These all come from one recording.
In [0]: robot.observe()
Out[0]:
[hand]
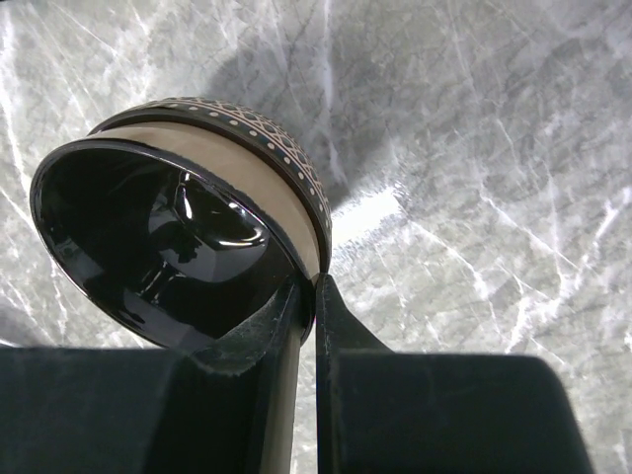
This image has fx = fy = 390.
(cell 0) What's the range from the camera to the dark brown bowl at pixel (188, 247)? 18.8 centimetres.
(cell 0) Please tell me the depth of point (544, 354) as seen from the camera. 22.7 centimetres.
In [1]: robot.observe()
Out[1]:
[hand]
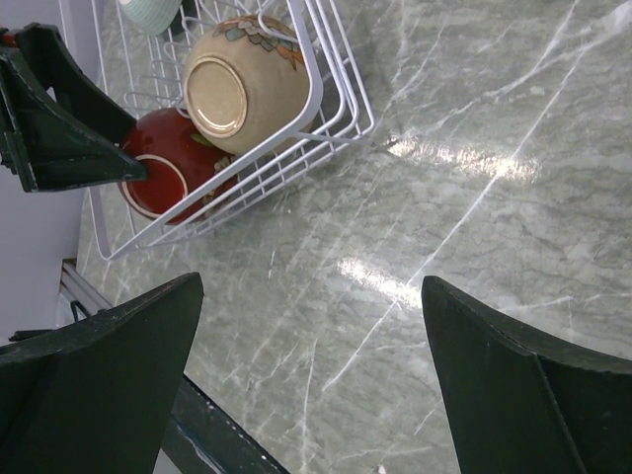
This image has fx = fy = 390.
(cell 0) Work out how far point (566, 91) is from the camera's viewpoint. 15.7 centimetres.
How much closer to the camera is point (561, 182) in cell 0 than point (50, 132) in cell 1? 10.7 centimetres.
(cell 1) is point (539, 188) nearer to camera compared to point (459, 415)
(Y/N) N.
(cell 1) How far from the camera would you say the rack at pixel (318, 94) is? 22.1 centimetres.
